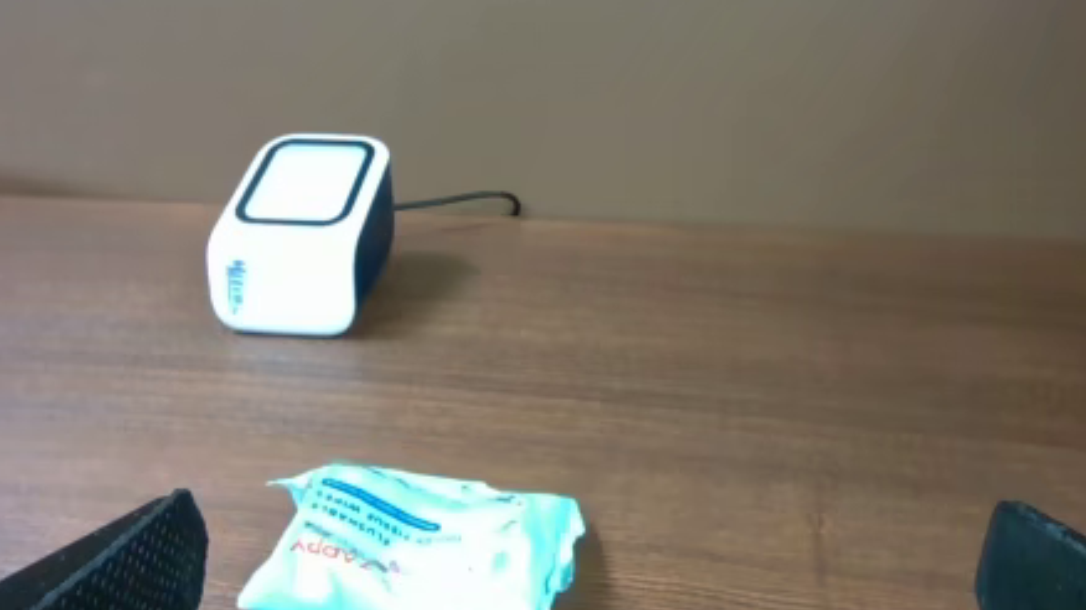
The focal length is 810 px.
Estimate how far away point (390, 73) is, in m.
0.604
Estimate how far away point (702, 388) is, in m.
0.436
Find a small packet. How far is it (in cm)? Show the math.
Pixel: (420, 559)
Edge pixels: (279, 545), (566, 587)
Size in the image = sqrt((566 - 279)**2 + (587 - 545)**2) = 290 px
Real size ~ 10.3 cm
Depth = focal length * real size / size in the image = 810 * 10.3 / 290 = 28.8 cm
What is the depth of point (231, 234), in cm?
47.0
